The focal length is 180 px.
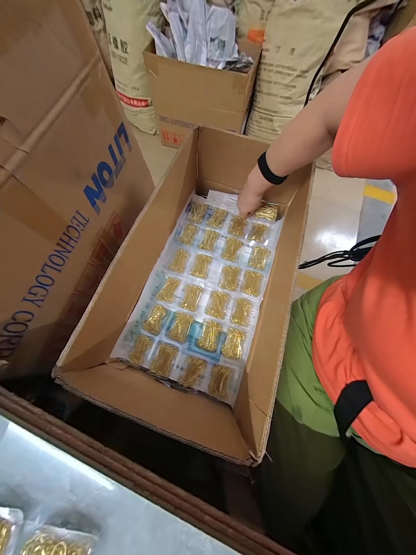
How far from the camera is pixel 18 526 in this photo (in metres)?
0.15

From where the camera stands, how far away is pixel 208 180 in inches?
22.95

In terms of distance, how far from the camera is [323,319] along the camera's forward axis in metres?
0.33

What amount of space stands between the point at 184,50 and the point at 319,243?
1.52 meters

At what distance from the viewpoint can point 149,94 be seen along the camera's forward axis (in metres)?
1.29

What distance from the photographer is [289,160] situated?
12.61 inches

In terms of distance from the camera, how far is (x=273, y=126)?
3.827ft

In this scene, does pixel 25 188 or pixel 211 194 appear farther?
pixel 211 194

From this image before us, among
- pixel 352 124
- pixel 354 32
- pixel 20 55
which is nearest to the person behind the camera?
pixel 352 124

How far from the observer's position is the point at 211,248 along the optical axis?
1.778ft

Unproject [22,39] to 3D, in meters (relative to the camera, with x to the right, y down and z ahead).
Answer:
(-0.234, -0.300, 0.224)

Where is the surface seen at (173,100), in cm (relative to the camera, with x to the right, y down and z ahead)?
(-23.5, -120.5, 120.6)

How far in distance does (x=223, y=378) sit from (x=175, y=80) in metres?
1.57

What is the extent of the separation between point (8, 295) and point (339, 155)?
19.73 inches

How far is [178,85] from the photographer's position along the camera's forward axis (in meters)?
1.08

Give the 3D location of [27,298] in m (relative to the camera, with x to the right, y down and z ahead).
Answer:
(-0.300, 0.036, 0.295)

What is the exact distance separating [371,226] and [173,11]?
5.734 ft

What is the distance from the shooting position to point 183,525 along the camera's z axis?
0.16 metres

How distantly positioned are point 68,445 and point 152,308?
12.15 inches

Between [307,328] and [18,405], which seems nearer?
[18,405]

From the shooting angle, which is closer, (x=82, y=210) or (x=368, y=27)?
(x=82, y=210)

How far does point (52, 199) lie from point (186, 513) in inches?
17.70

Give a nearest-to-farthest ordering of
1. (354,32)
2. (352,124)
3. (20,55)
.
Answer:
(352,124), (20,55), (354,32)
